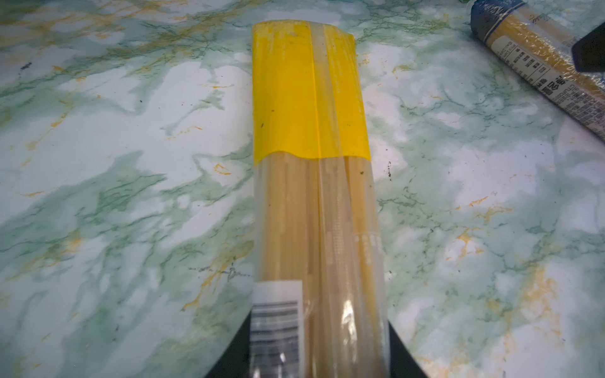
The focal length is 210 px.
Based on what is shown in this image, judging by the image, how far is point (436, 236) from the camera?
0.137 m

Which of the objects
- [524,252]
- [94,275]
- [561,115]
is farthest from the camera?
[561,115]

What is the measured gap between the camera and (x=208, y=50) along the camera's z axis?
18.9 centimetres

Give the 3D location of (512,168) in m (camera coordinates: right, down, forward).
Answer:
(0.153, -0.004, 0.166)

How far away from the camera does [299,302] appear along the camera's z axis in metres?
0.069

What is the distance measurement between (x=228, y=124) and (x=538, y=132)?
0.262 metres

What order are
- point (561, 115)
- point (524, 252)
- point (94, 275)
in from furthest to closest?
point (561, 115) > point (524, 252) > point (94, 275)

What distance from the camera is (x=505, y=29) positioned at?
8.08 inches

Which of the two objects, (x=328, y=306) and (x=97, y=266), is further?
(x=97, y=266)

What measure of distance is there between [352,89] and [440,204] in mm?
95

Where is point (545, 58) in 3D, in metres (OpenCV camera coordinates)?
(0.210, -0.100, 0.193)

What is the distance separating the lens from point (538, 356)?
114 millimetres

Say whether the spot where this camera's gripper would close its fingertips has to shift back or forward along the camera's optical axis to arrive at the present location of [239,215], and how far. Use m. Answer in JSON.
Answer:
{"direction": "forward", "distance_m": 0.037}

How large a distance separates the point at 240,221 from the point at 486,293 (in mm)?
152

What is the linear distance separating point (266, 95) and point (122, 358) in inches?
5.45

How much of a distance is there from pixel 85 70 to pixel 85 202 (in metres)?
0.109

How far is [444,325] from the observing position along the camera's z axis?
0.116m

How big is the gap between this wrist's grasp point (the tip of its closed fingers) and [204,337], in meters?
0.060

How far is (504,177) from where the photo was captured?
0.161m

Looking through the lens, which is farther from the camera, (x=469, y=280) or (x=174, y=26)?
(x=174, y=26)

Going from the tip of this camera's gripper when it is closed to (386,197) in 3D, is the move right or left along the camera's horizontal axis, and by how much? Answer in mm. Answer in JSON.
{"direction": "right", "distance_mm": 49}

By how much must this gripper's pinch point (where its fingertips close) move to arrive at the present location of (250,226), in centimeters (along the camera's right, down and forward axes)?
(-3.9, -2.2, 3.5)

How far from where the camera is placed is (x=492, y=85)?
20.7 cm

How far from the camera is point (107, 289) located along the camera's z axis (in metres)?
0.109

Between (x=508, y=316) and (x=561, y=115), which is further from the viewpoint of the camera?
(x=561, y=115)

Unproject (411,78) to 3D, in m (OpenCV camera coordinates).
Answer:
(0.089, -0.084, 0.199)
